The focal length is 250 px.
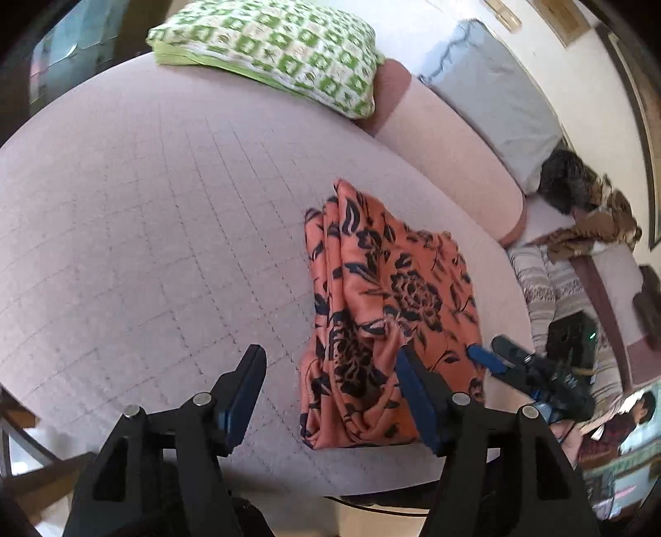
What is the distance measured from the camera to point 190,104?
0.883ft

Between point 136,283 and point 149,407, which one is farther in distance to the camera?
point 136,283

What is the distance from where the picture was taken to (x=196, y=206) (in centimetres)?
21.4

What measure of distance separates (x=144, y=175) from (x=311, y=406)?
0.890 ft

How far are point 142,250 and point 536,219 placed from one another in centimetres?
122.5

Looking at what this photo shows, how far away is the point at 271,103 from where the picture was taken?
0.381 metres

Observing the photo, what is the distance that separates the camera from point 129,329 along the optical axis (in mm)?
137

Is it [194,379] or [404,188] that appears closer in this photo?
[194,379]

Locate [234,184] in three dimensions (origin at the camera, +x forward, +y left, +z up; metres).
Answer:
(0.253, 0.109, 0.110)

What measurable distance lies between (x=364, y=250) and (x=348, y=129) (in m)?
0.444

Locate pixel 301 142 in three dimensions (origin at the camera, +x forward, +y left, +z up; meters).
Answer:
(0.369, 0.051, 0.232)

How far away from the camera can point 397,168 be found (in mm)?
554

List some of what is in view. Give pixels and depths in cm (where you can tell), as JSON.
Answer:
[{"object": "pink bolster", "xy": [450, 152], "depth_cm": 62.5}, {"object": "pale quilted bed cover", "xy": [144, 227], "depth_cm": 17.5}, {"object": "green-and-white checked pillow", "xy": [272, 49]}]

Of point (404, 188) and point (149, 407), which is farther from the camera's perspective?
point (404, 188)

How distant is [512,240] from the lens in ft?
2.708

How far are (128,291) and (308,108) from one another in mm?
500

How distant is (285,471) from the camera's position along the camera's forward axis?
14.7 cm

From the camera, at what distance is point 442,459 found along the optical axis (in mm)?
222
